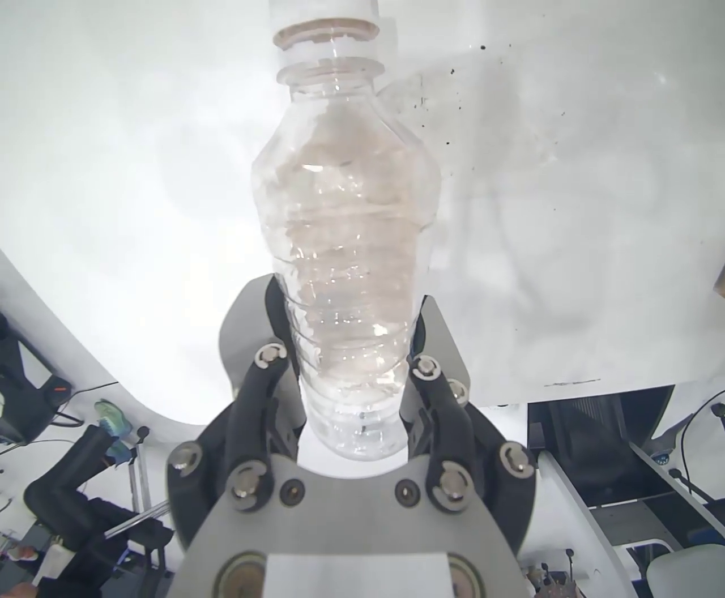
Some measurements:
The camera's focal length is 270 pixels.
whats closer to the camera the spot at pixel (279, 509) or the spot at pixel (277, 115)
Return JSON.
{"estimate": "spot at pixel (279, 509)"}

How far off is the spot at pixel (259, 81) from the spot at pixel (277, 115) in centimeters? Return JSON.
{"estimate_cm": 1.3}

Guess how far the spot at pixel (547, 439) is from the lens. Measure in centimeters. Return JSON.
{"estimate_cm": 67.7}

